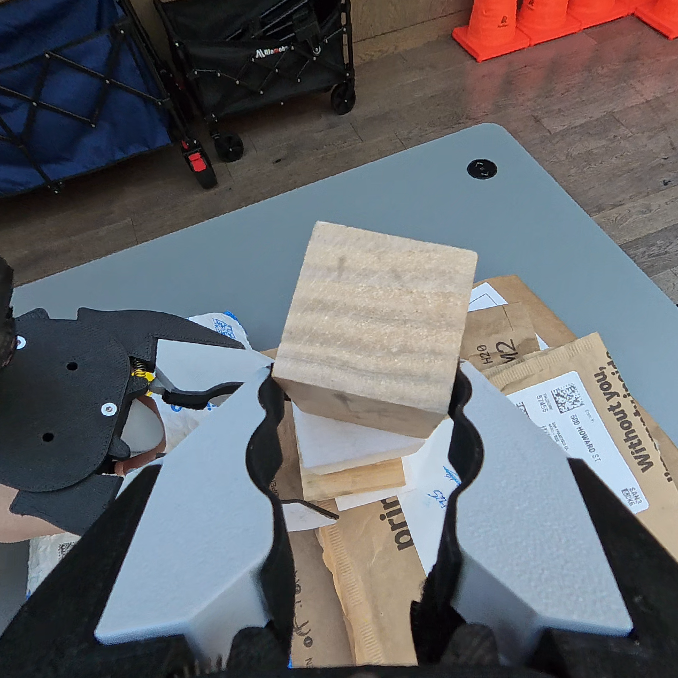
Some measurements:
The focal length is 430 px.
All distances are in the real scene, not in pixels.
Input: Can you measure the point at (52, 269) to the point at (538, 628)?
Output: 214 centimeters
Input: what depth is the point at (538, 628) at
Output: 5 centimeters
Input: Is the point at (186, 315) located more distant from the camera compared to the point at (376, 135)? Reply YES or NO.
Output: NO
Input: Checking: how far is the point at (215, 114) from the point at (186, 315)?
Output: 176 centimeters
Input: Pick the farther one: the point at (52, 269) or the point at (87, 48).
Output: the point at (52, 269)
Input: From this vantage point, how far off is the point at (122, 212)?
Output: 199 centimeters
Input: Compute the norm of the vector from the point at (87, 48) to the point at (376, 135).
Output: 109 centimeters
